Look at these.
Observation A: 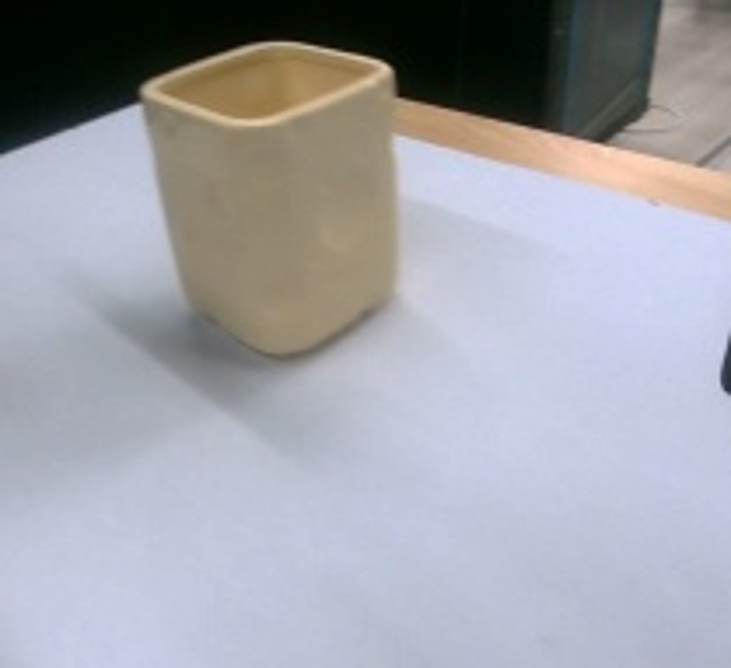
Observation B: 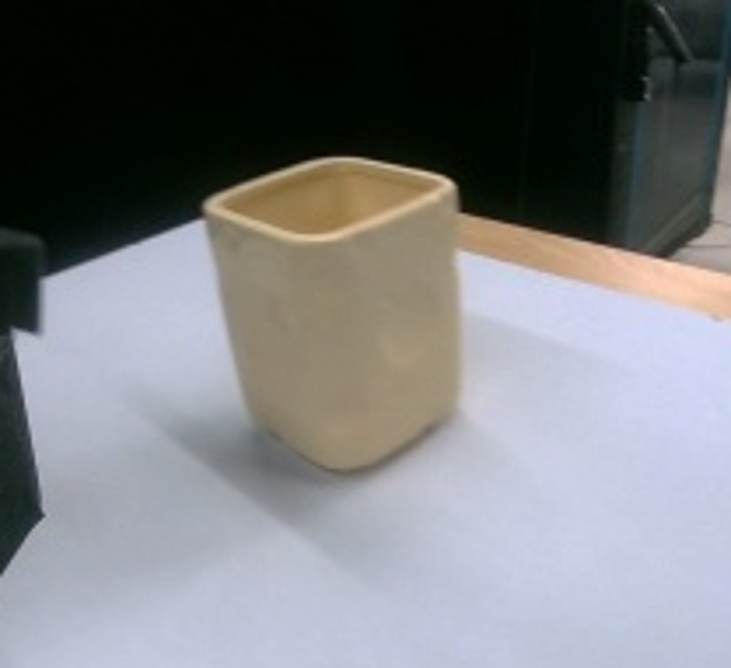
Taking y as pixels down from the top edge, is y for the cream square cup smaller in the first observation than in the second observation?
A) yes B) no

A

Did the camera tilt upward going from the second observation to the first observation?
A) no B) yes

A

